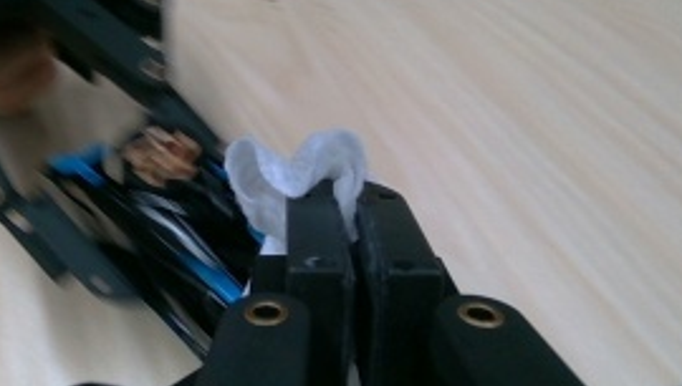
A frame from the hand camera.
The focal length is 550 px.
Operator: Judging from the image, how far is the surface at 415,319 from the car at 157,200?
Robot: Roughly 0.094 m
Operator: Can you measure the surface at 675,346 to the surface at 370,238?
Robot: Roughly 0.143 m
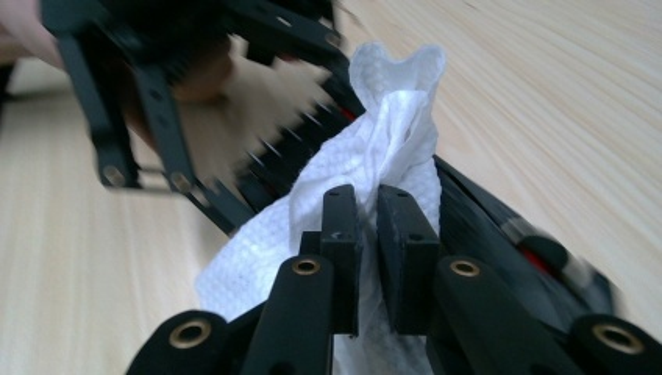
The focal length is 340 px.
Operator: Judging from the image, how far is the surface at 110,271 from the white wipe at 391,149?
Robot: Roughly 0.146 m
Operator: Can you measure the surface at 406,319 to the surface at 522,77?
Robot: Roughly 0.190 m
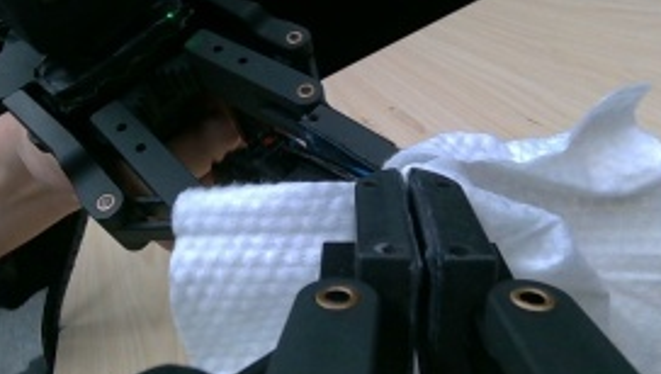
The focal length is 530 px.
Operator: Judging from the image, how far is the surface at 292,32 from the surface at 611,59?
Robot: Roughly 0.303 m
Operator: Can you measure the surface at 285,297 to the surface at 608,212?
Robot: Roughly 0.080 m
